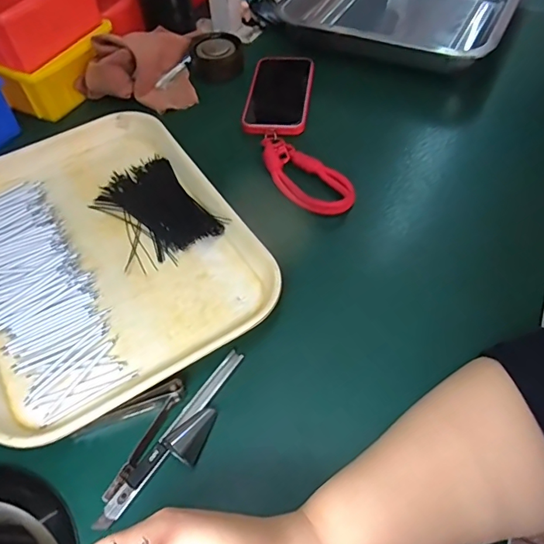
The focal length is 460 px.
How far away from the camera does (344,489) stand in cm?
21.7

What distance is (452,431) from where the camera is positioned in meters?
0.229

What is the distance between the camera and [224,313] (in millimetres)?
354

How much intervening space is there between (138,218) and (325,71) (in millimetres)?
305

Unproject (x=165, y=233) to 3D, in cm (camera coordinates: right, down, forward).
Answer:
(-9.4, -3.4, 40.7)

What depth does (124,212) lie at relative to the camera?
0.426 m

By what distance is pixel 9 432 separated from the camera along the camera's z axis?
0.957 feet

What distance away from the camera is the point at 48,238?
0.388 meters

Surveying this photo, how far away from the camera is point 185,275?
380mm

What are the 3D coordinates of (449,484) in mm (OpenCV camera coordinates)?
(84, 100, 218)

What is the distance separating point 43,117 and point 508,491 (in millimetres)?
549

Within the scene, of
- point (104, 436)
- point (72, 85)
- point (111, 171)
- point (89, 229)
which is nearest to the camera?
point (104, 436)

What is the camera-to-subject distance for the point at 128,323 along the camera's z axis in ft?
1.163

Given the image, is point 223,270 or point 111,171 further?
point 111,171

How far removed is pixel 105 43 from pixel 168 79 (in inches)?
3.02

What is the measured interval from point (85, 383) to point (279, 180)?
0.243m

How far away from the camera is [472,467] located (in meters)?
0.220

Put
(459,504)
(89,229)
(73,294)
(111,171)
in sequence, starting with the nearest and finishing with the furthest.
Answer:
(459,504) < (73,294) < (89,229) < (111,171)

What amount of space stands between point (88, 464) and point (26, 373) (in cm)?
8.4

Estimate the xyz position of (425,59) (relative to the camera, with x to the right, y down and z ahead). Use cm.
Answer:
(17.2, -23.7, 51.7)

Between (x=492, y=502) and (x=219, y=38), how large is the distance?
0.543 metres

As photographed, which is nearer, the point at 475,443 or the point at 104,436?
the point at 475,443
